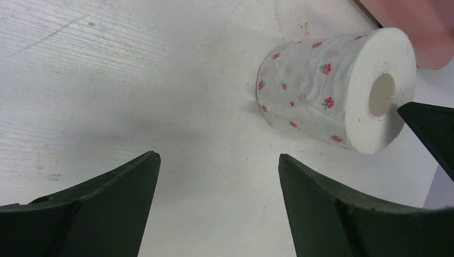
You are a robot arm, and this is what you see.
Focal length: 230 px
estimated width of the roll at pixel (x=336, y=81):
98 mm.
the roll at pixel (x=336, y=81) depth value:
183 mm.
